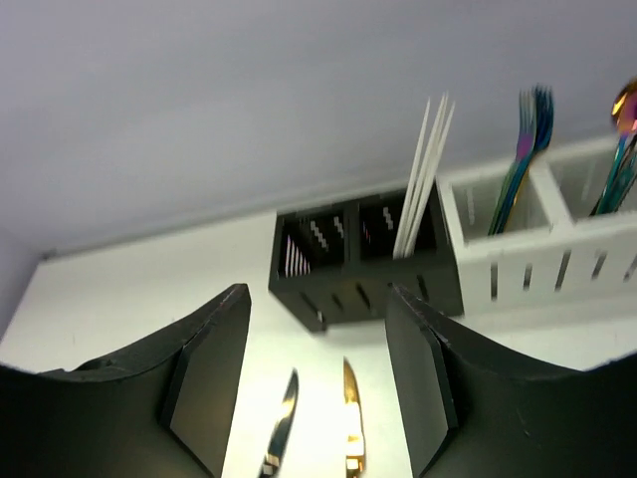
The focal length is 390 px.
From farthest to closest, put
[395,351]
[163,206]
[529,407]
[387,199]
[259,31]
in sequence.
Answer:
[163,206], [259,31], [387,199], [395,351], [529,407]

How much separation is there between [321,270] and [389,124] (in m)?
0.270

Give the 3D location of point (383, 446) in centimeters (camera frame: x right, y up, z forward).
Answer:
(7.2, -21.9, 40.7)

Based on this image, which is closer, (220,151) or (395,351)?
(395,351)

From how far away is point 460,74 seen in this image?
19.40 inches

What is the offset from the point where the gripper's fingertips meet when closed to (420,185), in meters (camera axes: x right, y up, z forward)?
(0.107, 0.073, 0.250)

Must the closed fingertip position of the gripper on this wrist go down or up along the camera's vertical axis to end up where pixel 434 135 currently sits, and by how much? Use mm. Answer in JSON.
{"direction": "up", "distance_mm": 118}

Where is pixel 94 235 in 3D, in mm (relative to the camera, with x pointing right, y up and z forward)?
(-462, 4, 814)

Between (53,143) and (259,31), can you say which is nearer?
(259,31)

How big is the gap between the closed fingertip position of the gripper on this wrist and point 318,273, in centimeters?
25.2

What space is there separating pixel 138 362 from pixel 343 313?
0.391 m

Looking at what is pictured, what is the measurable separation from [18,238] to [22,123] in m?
0.365

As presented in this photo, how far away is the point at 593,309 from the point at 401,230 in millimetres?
217

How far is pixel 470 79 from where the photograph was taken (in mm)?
497

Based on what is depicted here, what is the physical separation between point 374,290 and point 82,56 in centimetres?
46.3

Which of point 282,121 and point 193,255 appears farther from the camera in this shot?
point 193,255

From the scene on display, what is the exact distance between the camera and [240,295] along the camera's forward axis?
132 millimetres

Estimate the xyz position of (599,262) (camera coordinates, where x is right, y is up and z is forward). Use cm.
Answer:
(25.7, -2.3, 35.0)

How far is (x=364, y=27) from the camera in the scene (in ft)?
1.480

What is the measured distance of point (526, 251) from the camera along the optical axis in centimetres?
33.9

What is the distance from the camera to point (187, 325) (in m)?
0.101

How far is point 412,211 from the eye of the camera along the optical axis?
413 mm

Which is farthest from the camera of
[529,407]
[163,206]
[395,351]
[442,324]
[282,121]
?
[163,206]

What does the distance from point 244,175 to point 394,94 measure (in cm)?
27.5

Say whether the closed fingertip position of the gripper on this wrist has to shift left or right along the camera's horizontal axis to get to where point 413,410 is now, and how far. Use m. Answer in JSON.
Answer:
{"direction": "right", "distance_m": 0.026}

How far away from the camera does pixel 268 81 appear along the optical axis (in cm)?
51.2

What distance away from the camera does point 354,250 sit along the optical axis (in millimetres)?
400
